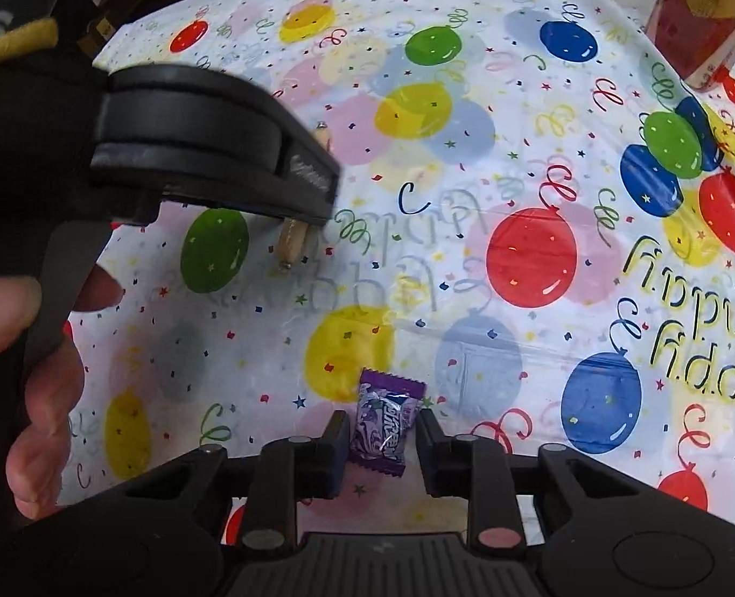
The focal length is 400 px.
### Length of the straight line joining the surface at (497, 320) and the surface at (634, 190) (inches)? A rough figure will do.
4 inches

### Please report the distance between the lens and the surface at (159, 324). In inches, please. A rough figure will do.
8 inches

### How far does the surface at (371, 54) lie from the point of view of this shot (inches)? A rough figure will do.
9 inches

